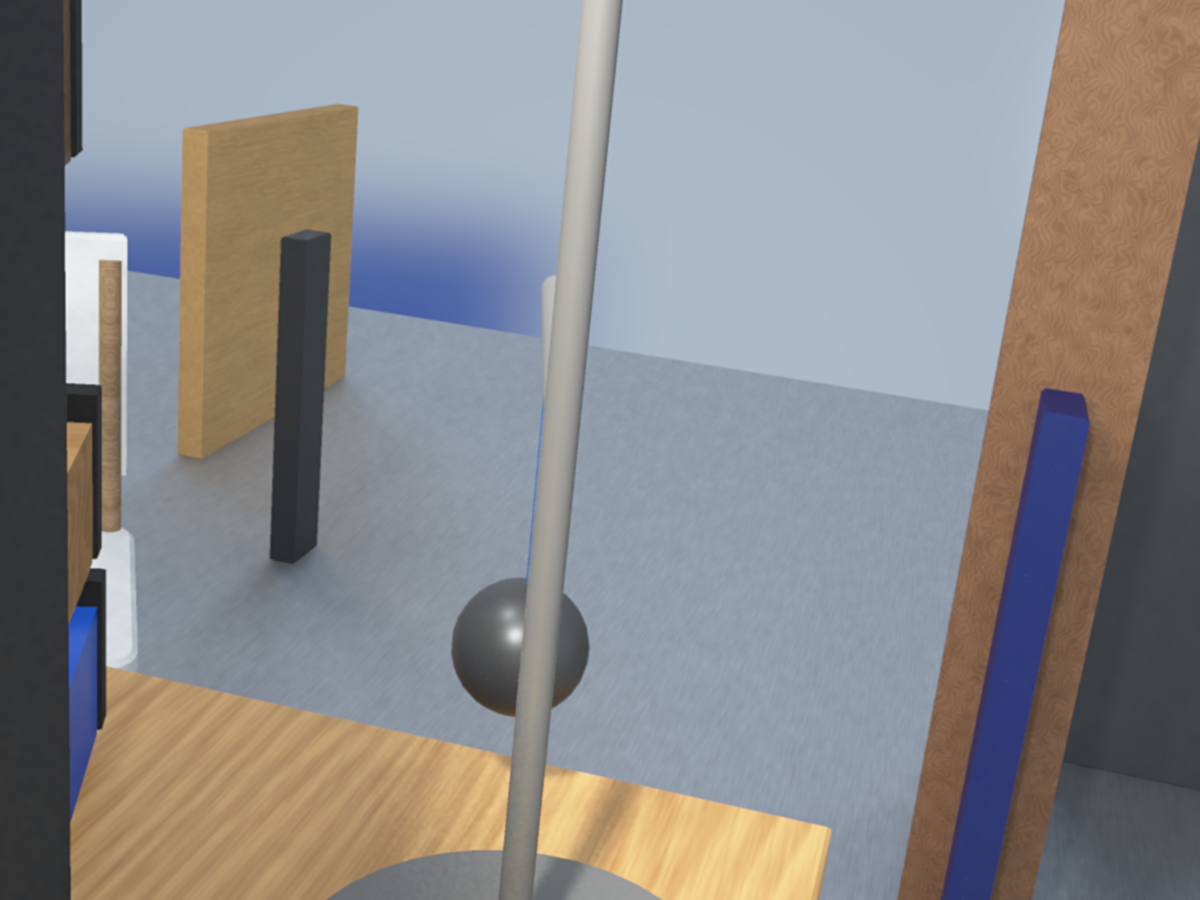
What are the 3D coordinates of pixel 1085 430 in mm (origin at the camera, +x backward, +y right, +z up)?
(-1455, 464, 19)

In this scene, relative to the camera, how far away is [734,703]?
2717 millimetres

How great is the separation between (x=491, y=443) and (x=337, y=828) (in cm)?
339.4

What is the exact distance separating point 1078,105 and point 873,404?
329.5 cm

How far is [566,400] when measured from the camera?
1.439ft

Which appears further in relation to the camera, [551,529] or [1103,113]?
[1103,113]

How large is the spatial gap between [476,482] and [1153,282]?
2.360 m

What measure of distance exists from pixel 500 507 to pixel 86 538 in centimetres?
296.5

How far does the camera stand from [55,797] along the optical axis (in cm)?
42.6

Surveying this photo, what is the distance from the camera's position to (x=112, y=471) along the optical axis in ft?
6.465

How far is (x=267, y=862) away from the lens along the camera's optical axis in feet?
1.890

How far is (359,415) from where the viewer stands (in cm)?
410.2

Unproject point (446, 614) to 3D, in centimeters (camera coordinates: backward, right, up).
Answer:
(-295.2, -29.8, -31.9)

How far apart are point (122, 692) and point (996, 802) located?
1122 mm

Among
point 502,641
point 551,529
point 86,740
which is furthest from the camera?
point 86,740

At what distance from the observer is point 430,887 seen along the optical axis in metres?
0.548

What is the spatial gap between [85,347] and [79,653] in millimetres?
1434

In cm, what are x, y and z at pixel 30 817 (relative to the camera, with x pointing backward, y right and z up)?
(-38.8, -14.5, -9.4)

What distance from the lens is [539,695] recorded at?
468 mm

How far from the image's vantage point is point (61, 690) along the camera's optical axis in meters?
0.428

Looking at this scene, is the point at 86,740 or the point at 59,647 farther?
the point at 86,740

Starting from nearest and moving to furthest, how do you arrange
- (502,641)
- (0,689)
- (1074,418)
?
1. (0,689)
2. (502,641)
3. (1074,418)

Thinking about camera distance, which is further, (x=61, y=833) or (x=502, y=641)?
(x=502, y=641)
